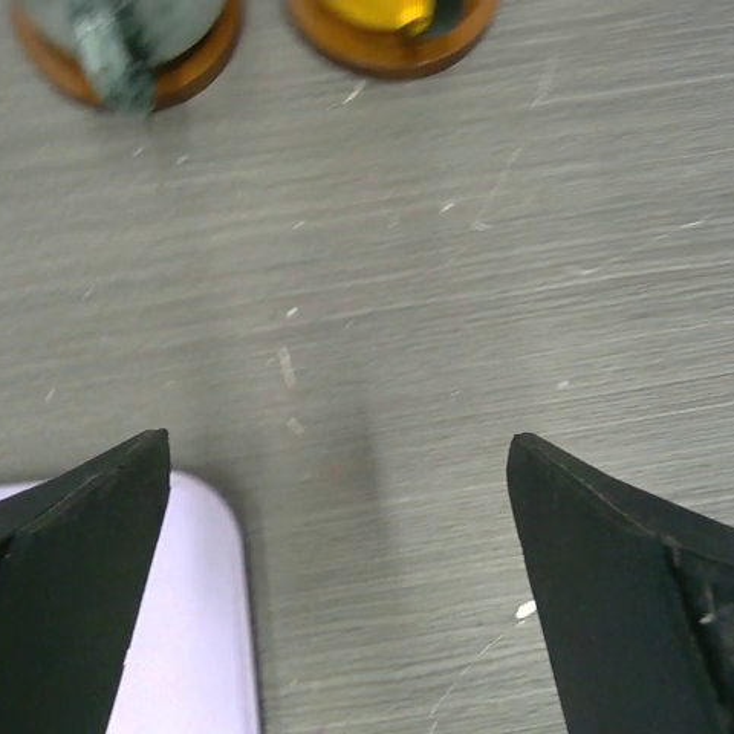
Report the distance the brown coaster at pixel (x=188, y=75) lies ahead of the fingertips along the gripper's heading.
0.201m.
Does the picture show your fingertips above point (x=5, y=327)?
No.
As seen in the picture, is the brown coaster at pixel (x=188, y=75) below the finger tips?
No.
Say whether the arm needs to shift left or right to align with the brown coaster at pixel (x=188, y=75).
Left.
